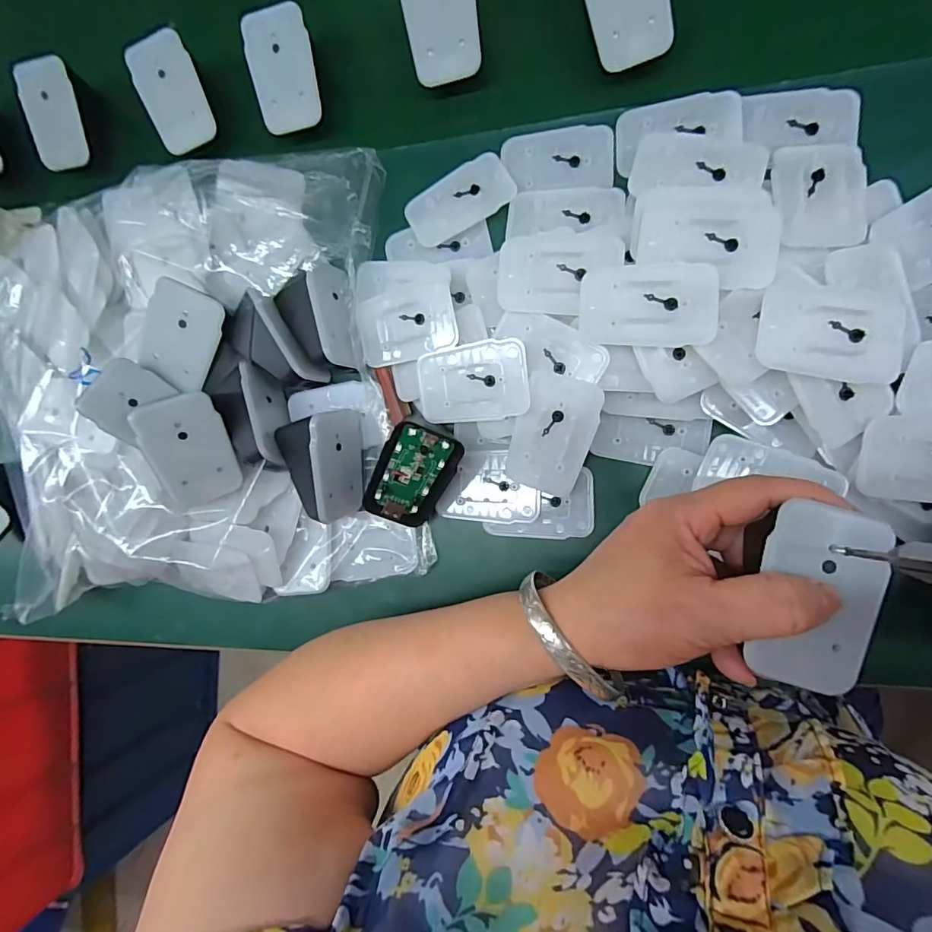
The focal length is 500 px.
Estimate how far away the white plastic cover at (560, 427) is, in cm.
29.6
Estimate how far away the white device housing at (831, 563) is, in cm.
19.3
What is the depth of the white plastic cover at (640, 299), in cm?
27.2
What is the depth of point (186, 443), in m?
0.30
